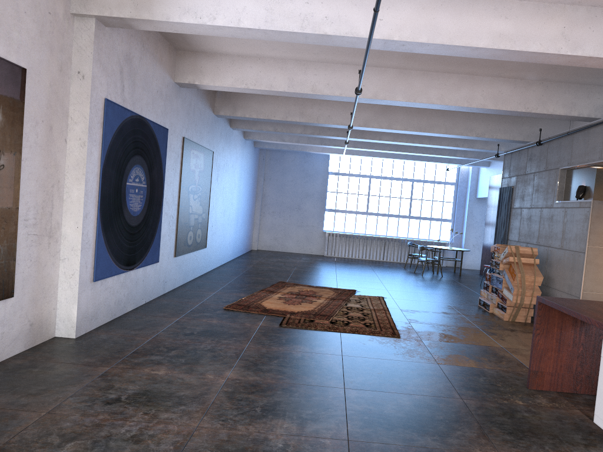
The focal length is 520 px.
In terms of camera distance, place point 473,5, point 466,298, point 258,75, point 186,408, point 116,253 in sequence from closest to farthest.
1. point 186,408
2. point 473,5
3. point 116,253
4. point 258,75
5. point 466,298

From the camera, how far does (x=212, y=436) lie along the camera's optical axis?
3.66m

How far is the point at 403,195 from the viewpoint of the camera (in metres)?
18.7

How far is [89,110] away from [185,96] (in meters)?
3.58

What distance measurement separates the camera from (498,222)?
12.1m

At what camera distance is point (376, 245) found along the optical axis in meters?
18.4

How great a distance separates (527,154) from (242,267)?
7.17 meters

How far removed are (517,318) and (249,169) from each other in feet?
32.9

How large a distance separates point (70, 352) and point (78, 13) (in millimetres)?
3509

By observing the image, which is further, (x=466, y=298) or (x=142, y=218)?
(x=466, y=298)

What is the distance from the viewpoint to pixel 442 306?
32.5ft

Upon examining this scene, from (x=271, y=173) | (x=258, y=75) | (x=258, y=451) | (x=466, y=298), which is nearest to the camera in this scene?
(x=258, y=451)

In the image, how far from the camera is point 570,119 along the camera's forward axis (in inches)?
336

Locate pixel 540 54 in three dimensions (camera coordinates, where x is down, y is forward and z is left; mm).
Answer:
(-1922, 5474, -2272)

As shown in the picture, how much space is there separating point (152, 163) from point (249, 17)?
10.0 feet

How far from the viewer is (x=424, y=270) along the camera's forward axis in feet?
54.0

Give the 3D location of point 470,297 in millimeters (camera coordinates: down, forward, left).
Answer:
(1321, 11456, -3233)

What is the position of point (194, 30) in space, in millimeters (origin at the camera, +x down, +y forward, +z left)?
(-2254, 5673, 1413)

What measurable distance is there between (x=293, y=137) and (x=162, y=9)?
9566 millimetres

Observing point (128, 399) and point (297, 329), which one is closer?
point (128, 399)

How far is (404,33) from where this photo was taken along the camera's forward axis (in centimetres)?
542

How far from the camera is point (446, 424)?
13.9 feet

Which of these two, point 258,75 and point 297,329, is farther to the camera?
point 258,75
